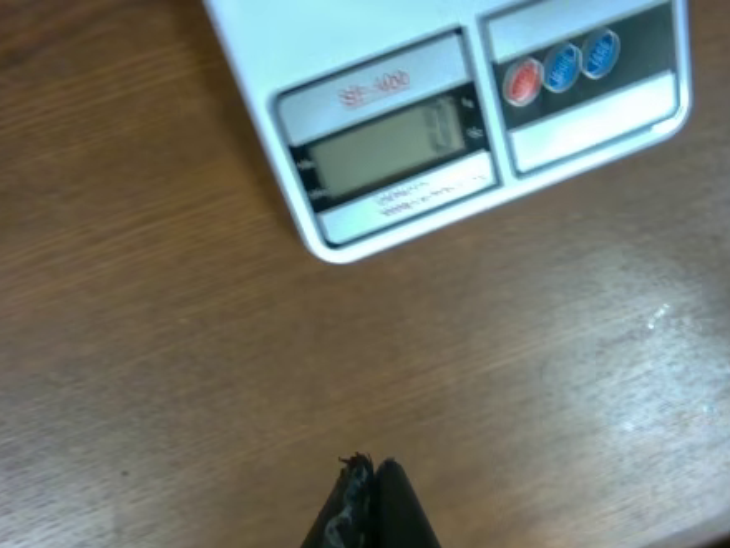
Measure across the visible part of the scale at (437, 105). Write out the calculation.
Actual size ≈ 15.4 cm
Edges: (257, 131), (676, 131)
Size in pixels = 676 - 257 = 419 px
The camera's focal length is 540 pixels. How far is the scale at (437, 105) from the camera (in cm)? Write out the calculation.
Depth = focal length · actual size / size in pixels = 540 · 15.4 / 419 = 19.8 cm
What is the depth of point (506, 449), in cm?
24.4
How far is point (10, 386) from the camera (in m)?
0.203
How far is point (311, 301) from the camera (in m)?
0.213
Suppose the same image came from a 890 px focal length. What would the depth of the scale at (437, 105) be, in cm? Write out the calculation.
Depth = focal length · actual size / size in pixels = 890 · 15.4 / 419 = 32.7 cm
